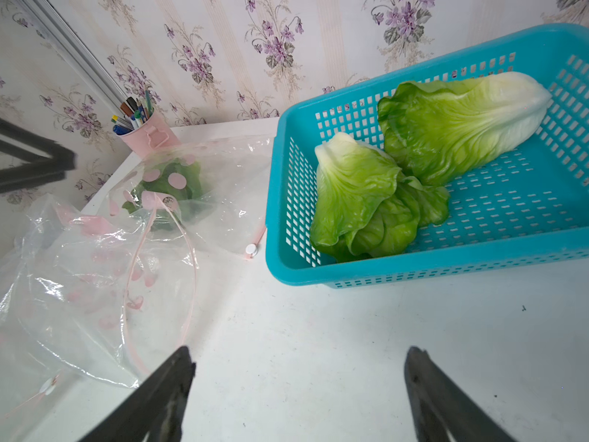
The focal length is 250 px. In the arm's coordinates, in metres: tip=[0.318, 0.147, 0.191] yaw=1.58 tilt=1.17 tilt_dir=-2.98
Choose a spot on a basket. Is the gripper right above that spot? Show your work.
Basket: at (512, 214)
Spot straight below the gripper: (359, 404)
Gap right in the image ~ 0.196 m
Gap up in the image ~ 0.162 m
Image right, in the arm's axes = (cos(yaw), sin(yaw)) = (cos(1.58), sin(1.58)) = (-0.009, 1.000)
Image up, in the arm's axes = (-sin(yaw), cos(yaw)) = (-1.000, -0.009)
Move = gap right * image right + gap up * image up = 0.196 * (-0.009, 1.000) + 0.162 * (-1.000, -0.009) = (-0.164, 0.195) m
Goal = tip + move = (0.318, 0.147) + (-0.164, 0.195) = (0.154, 0.342) m
Length of the move = sqrt((-0.164)**2 + 0.195**2) = 0.255 m
Lined up (within 0.02 m)? 0.255 >= 0.02, so no
